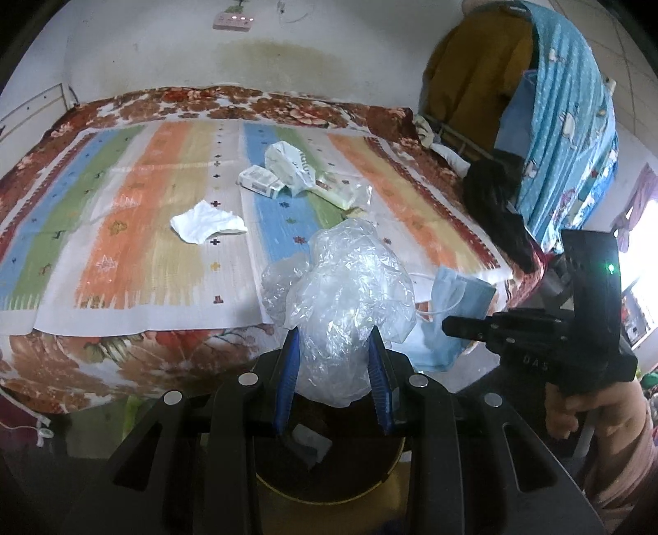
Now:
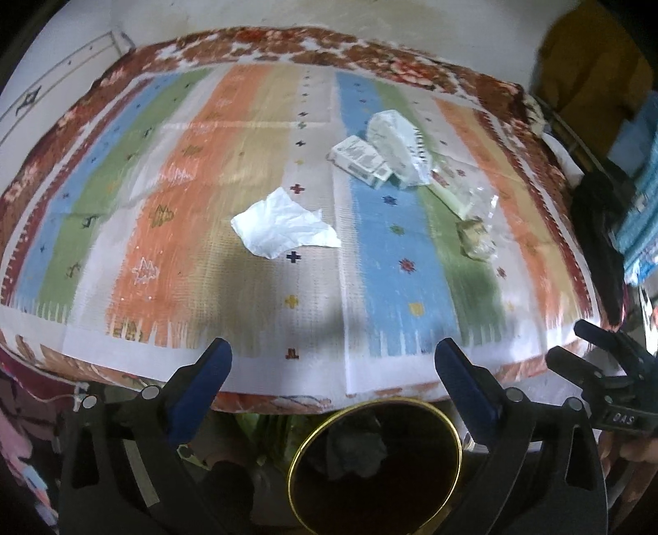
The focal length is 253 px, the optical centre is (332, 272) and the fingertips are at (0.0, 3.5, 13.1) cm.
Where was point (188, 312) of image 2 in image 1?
[140, 284]
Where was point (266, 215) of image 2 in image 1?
[194, 217]
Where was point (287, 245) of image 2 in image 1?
[209, 231]
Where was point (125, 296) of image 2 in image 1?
[90, 281]
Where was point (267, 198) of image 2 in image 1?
[194, 207]
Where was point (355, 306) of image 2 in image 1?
[262, 266]
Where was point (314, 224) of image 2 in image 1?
[228, 217]
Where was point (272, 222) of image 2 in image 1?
[198, 221]
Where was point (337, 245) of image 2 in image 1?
[245, 230]
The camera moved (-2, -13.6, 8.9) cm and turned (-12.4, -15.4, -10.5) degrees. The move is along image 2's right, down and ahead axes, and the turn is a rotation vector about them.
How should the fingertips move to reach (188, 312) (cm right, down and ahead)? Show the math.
In image 1: (140, 284)
Lens distortion: too large to triangulate
Depth ≈ 24.2 cm
Right of the camera ≈ -15.8 cm
Down from the camera ≈ 4.5 cm
From the fingertips = (right, down, depth) − fingertips = (-15.8, 4.5, 24.2) − (0.0, 3.5, 13.1) = (-15.8, 1.0, 11.1) cm
Would the fingertips close on that exact spot? no
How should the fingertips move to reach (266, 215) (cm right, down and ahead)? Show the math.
In image 1: (194, 217)
Lens distortion: too large to triangulate
Depth ≈ 29.4 cm
Right of the camera ≈ -8.0 cm
Down from the camera ≈ -6.9 cm
From the fingertips = (right, down, depth) − fingertips = (-8.0, -6.9, 29.4) − (0.0, 3.5, 13.1) = (-8.0, -10.4, 16.3) cm
Would the fingertips close on that exact spot? no
